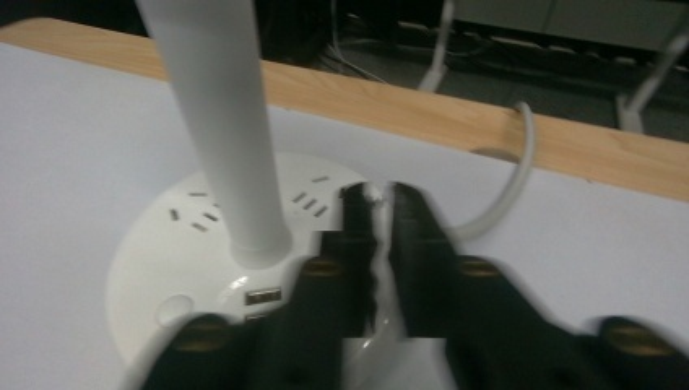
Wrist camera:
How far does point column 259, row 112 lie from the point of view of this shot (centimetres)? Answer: 9.3 centimetres
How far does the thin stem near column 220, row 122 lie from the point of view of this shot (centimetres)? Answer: 8.9 centimetres
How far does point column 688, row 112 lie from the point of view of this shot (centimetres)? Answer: 141.5 centimetres
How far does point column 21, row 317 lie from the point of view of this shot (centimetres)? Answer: 14.8 centimetres
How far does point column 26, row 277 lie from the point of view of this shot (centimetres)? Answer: 16.2 centimetres
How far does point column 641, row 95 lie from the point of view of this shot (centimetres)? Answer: 135.3 centimetres
